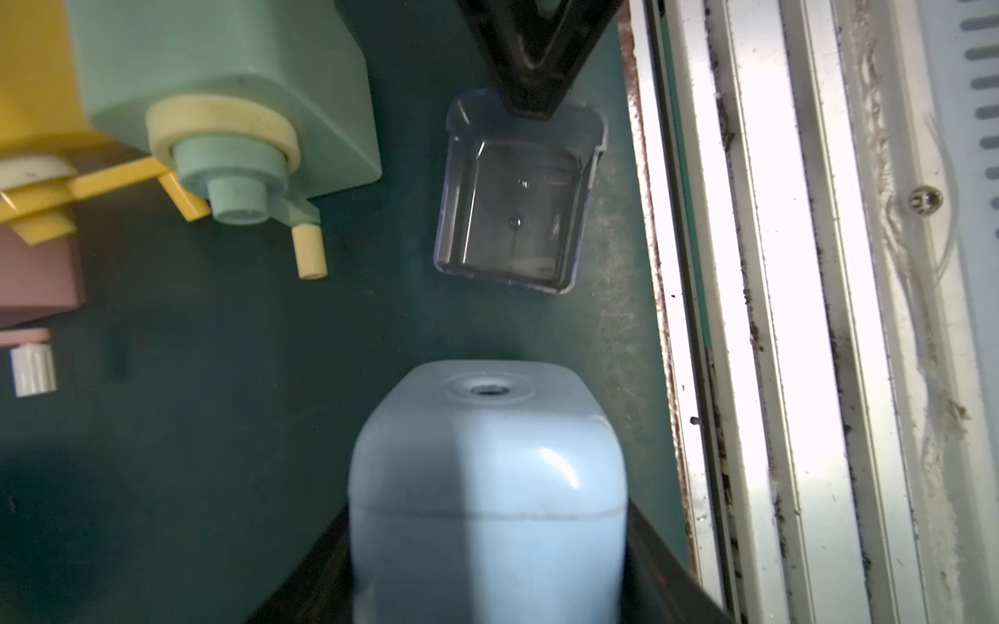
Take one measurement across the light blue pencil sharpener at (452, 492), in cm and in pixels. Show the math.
Actual span ≈ 5.5 cm
Edges: (348, 492), (627, 492)
Apparent span = 627 - 348 = 279 px
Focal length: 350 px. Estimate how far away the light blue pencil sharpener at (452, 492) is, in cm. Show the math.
Distance = focal length · actual span / apparent span = 350 · 5.5 / 279 = 6.9 cm
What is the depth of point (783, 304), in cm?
13.9
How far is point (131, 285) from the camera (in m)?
0.163
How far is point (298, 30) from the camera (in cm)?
9.9
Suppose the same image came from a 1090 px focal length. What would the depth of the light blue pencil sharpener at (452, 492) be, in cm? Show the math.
Distance = focal length · actual span / apparent span = 1090 · 5.5 / 279 = 21.5 cm
